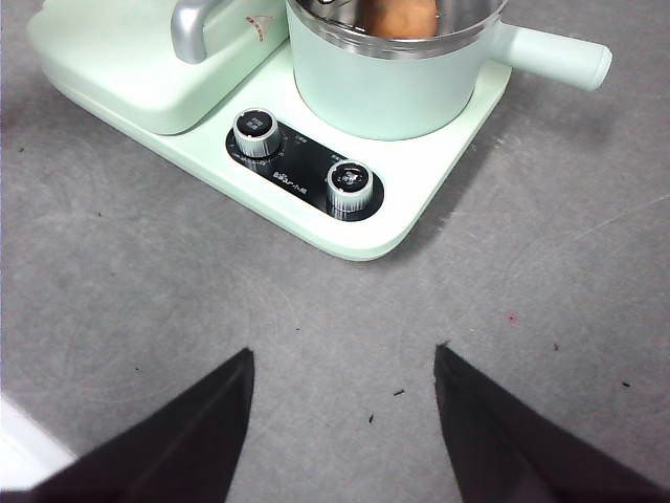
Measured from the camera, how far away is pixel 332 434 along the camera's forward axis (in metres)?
0.32

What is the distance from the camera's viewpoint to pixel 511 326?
14.20 inches

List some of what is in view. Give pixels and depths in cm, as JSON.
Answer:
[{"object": "orange-brown potato", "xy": [402, 18], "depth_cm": 32.8}, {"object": "pot", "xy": [387, 89], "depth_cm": 32.6}]

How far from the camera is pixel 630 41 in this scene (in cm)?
50.9

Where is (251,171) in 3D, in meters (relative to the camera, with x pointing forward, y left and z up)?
(0.354, 0.069, 0.059)

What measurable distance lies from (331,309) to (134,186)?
205 millimetres

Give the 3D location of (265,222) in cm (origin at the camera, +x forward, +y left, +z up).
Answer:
(39.8, 6.6, 2.3)

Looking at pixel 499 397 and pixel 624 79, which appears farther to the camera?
pixel 624 79

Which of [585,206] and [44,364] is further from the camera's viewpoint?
[585,206]

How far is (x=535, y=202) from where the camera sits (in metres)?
0.41

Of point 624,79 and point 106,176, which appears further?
point 624,79

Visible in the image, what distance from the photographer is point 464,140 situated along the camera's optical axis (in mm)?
374

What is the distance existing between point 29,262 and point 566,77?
430mm

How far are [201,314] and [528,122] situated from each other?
34.6cm

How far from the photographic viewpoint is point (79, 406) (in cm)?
32.8

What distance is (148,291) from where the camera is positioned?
1.205 feet

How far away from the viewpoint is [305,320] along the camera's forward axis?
36.0 cm

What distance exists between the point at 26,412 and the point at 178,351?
106mm
